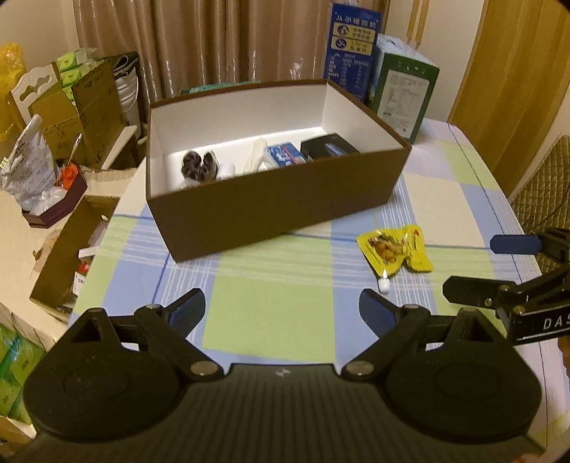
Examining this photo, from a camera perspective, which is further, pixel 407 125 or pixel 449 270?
pixel 407 125

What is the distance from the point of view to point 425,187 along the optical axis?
443mm

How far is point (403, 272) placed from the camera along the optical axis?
0.33 meters

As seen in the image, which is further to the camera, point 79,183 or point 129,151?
point 129,151

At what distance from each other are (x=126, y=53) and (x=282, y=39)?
0.87 m

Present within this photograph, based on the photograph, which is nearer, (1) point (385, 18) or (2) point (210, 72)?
(1) point (385, 18)

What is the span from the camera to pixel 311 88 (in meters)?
0.45

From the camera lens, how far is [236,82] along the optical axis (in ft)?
4.16

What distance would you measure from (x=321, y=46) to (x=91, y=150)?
1.19m

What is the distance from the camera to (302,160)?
41.2 cm

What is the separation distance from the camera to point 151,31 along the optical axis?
1.01 meters

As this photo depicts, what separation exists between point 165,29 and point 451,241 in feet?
5.10

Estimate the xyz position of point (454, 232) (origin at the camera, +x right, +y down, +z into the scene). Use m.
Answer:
(0.287, 0.009, 0.379)

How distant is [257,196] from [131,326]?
0.21 metres

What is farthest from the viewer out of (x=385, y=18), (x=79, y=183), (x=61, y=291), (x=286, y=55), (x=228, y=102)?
(x=286, y=55)

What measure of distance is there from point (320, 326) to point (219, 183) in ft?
0.61

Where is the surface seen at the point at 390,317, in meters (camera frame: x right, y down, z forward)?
(0.045, 0.038, 0.100)

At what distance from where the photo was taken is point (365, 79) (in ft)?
1.44

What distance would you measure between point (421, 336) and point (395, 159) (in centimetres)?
29.5

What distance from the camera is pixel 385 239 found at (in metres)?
0.35

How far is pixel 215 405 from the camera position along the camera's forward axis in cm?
4.7

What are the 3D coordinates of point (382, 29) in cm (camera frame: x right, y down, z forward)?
(50.9, -100.9, 100.6)

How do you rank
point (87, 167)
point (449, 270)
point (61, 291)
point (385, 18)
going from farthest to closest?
point (385, 18), point (87, 167), point (61, 291), point (449, 270)
